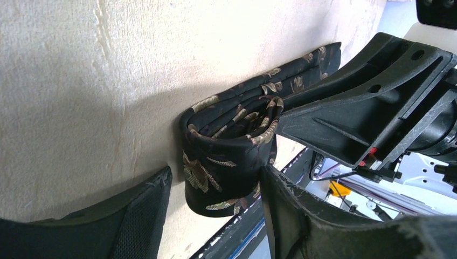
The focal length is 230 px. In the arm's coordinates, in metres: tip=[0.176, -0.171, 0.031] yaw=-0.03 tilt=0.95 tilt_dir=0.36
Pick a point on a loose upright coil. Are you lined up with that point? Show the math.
Loose upright coil: pixel (227, 156)
Spot straight below the gripper: (219, 170)
Error right in the picture ~ -0.010 m, after correcting for the viewing angle (in raw pixels, the point is right of the landing spot)
Error up in the picture ~ 0.022 m
Picture right, in the arm's axes = (cos(yaw), sin(yaw)) = (cos(-0.03), sin(-0.03)) = (1.000, -0.030)
Picture up, in the arm's axes = (-sin(yaw), cos(yaw)) = (0.030, 1.000)
Move = error right * picture right + error up * picture up = -0.010 * (1.000, -0.030) + 0.022 * (0.030, 1.000) = (-0.009, 0.022) m
Target = tip + move = (0.176, -0.171) + (-0.009, 0.022) = (0.167, -0.149) m
Length of the move = sqrt((-0.009)**2 + 0.022**2) = 0.024 m
Lined up (within 0.02 m)? 0.024 >= 0.02, so no
